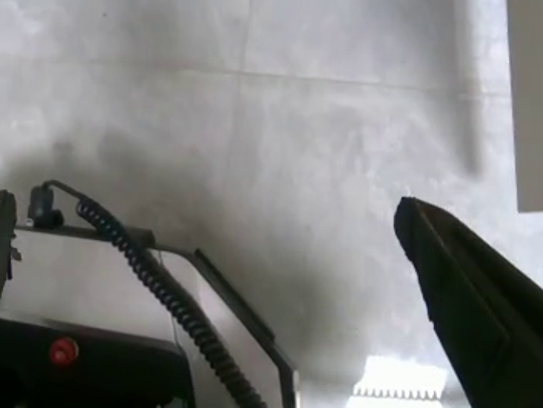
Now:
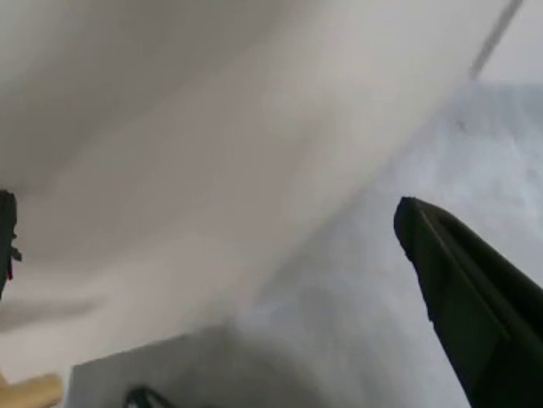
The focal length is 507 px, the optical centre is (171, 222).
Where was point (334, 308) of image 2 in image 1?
[352, 122]
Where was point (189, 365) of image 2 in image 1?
[205, 198]
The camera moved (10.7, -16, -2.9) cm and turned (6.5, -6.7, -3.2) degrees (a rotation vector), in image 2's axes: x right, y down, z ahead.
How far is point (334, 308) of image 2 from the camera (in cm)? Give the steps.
In image 1: (352, 122)
Lens distortion: small
Without the rotation = (352, 122) rotated by (-6.5, 6.7, 3.2) degrees = (423, 189)
Disparity in y = 189 − 308 = -119 px
Pixels from centre = 189 − 222 = -33 px
Depth = (focal length × move down − pixels from centre × move ahead) / disparity = (507 × (-16) − (-33) × (-2.9)) / (-119) = (-8112 − 95.7) / (-119) = -8207.7 / (-119) = 69.0 cm
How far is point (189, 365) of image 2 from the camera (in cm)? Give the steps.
In image 1: (205, 198)
Lens distortion: small
Without the rotation = (205, 198) rotated by (-6.5, 6.7, 3.2) degrees = (265, 259)
Disparity in y = 259 − 365 = -106 px
Pixels from centre = 259 − 222 = 37 px
Depth = (focal length × move down − pixels from centre × move ahead) / disparity = (507 × (-16) − 37 × (-2.9)) / (-106) = (-8112 − (-107.3)) / (-106) = -8004.7 / (-106) = 75.5 cm
